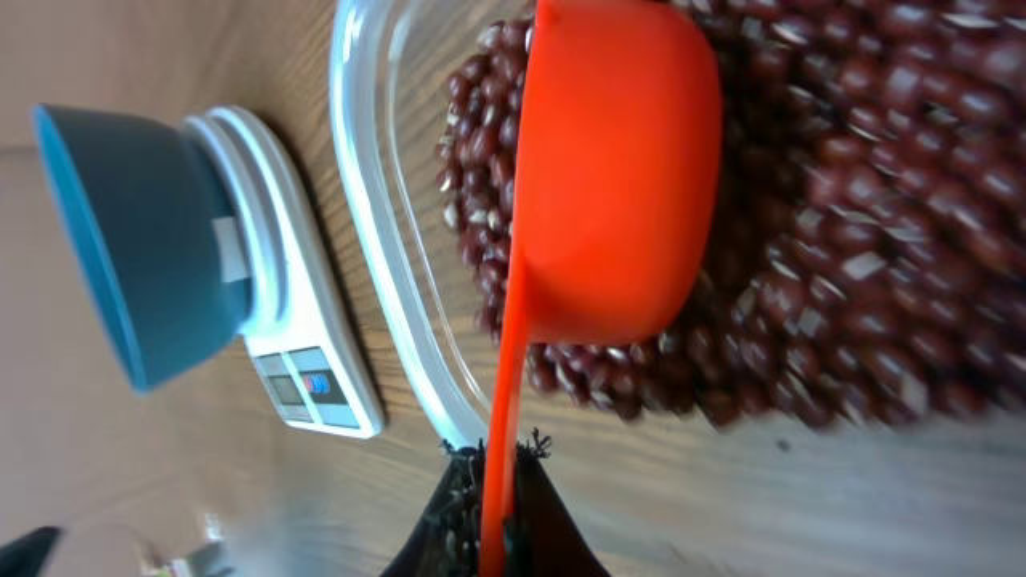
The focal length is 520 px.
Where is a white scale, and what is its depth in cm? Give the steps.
Location: (300, 343)
Endpoints: (217, 108), (333, 433)
Apparent size = √((333 − 217)² + (433 − 108)²) = 345 px
Actual size ≈ 21.2 cm
Depth = focal length × actual size / apparent size = 520 × 21.2 / 345 = 32.0 cm
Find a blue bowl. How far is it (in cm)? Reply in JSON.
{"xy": [140, 197], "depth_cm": 24.5}
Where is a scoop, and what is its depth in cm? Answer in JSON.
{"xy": [618, 151], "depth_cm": 8.2}
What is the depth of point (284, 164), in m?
0.291
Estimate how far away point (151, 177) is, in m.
0.252
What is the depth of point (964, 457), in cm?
11.1
